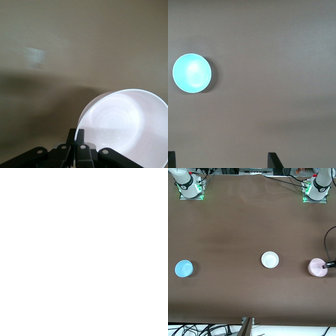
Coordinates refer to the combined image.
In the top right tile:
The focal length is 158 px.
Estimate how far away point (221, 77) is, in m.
0.525
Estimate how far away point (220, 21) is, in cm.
49.8
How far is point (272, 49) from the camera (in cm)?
50.5
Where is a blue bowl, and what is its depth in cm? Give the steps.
Location: (191, 73)
Endpoints: (172, 73), (211, 73)
Apparent size = 211 - 172 = 39 px
Actual size ~ 12.1 cm
Depth = focal length * actual size / apparent size = 158 * 12.1 / 39 = 49.0 cm
